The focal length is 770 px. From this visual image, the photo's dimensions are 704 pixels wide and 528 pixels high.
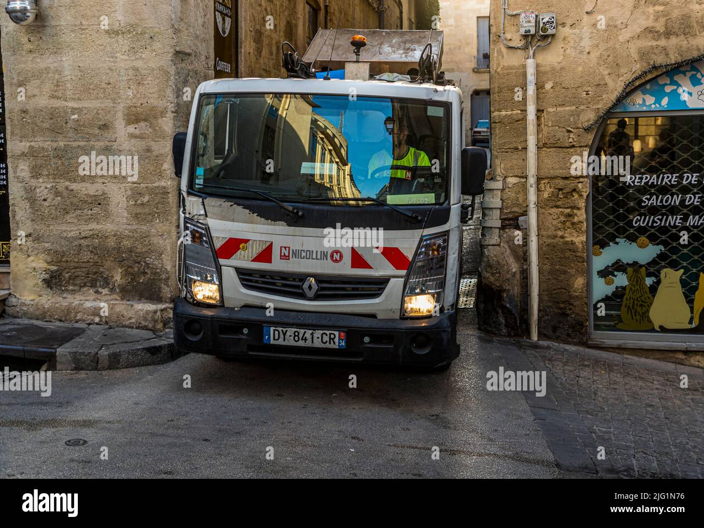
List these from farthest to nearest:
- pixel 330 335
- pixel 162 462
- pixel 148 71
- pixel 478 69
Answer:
pixel 478 69, pixel 148 71, pixel 330 335, pixel 162 462

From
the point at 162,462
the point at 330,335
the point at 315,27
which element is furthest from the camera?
the point at 315,27

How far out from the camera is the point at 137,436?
4.60 m

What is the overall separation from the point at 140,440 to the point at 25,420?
91cm

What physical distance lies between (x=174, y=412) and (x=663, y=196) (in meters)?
5.18

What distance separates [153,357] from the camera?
6.62 metres

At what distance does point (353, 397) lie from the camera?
222 inches

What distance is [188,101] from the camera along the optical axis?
24.8ft

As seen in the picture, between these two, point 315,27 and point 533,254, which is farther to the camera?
point 315,27

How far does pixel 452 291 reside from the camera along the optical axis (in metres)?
5.45

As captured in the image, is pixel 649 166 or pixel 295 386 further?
pixel 649 166

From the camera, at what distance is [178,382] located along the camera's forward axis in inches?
235

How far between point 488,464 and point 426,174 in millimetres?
2035

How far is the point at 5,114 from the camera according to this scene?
7.64 metres

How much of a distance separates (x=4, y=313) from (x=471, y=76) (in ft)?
89.7

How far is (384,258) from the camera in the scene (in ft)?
17.1

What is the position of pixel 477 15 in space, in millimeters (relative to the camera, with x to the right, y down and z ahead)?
(5252, -10424, 32397)

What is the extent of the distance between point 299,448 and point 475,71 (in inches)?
1169

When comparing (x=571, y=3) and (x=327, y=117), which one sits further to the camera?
(x=571, y=3)

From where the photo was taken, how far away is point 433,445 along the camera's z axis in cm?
470

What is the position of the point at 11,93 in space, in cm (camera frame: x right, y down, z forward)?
(-332, -166, 755)

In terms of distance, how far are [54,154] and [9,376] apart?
7.88 ft

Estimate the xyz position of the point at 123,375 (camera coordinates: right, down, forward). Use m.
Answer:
(-1.84, 0.90, 6.25)
